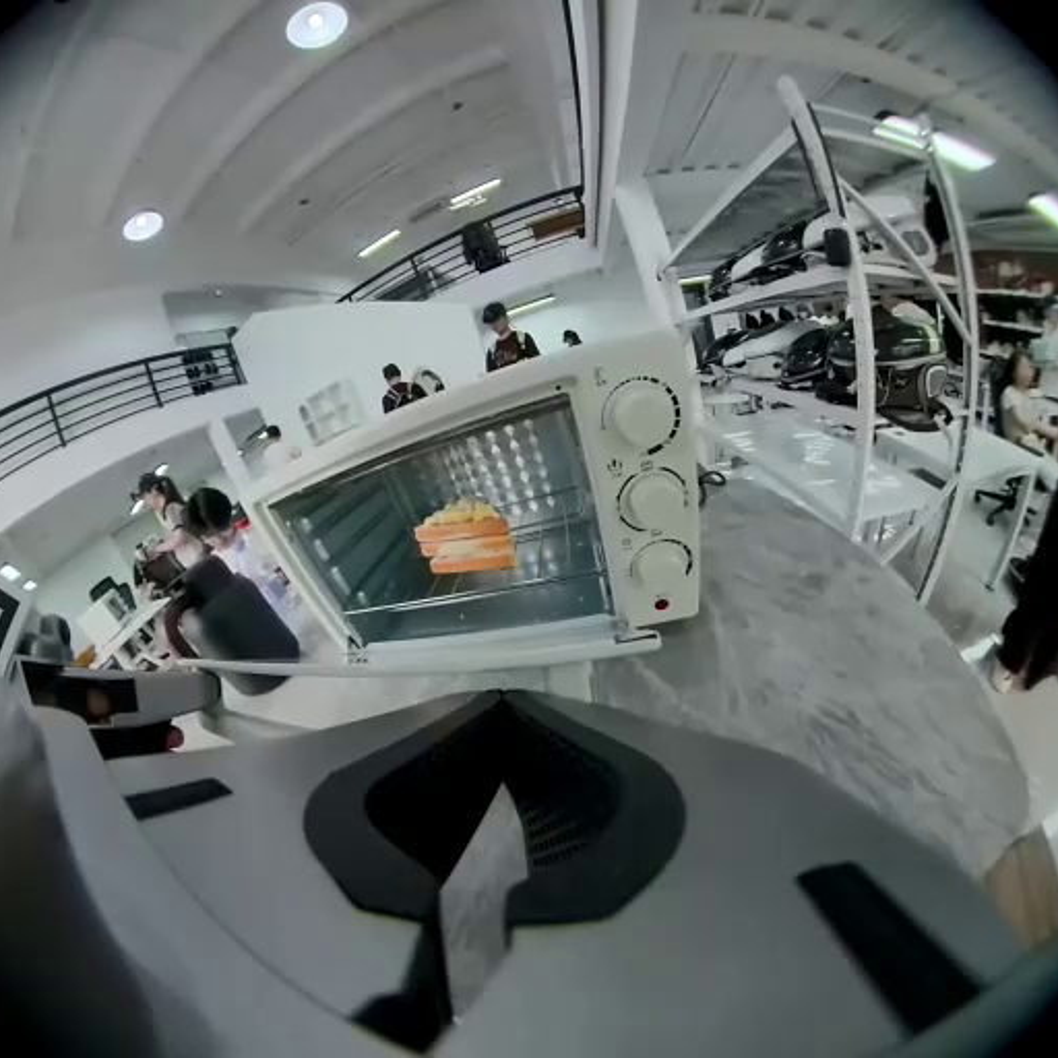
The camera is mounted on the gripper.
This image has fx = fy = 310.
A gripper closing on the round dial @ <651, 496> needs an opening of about 49 mm.
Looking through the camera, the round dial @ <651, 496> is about 211 mm away.
